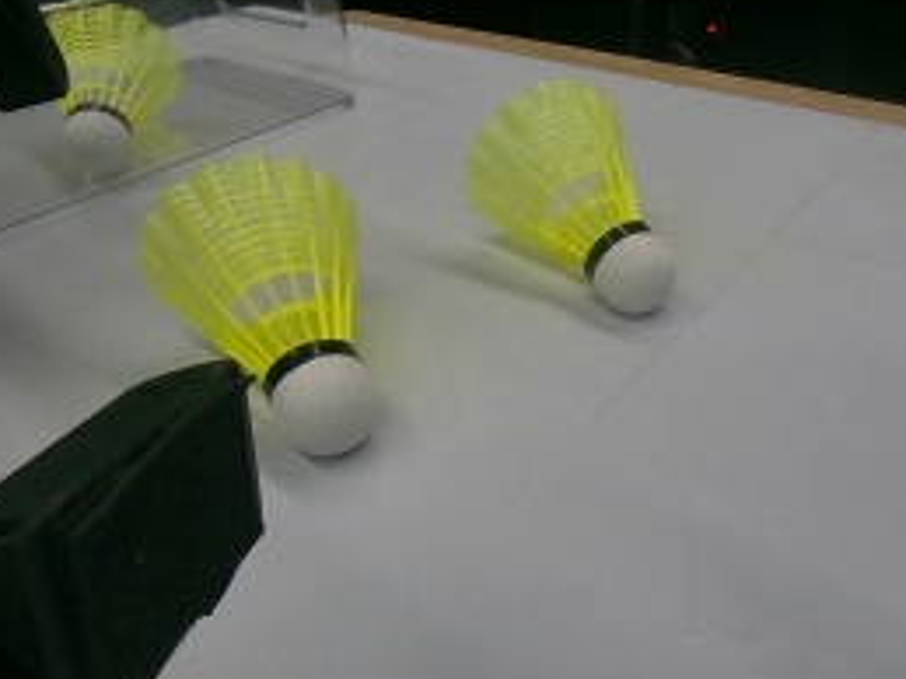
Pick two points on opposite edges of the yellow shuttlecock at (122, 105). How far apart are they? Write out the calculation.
Actual span ≈ 6.5 cm
Endpoints: (109, 4), (130, 160)
Span in pixels = √((130 − 109)² + (160 − 4)²) = 157 px
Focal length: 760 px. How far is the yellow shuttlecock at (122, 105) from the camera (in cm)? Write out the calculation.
Distance from the camera = focal length × actual span / span in pixels = 760 × 6.5 / 157 = 31.5 cm
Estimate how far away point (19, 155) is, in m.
0.32
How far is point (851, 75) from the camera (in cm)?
153.6
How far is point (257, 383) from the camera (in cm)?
21.8
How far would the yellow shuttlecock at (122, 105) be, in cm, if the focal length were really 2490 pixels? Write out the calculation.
Distance from the camera = focal length × actual span / span in pixels = 2490 × 6.5 / 157 = 103.1 cm
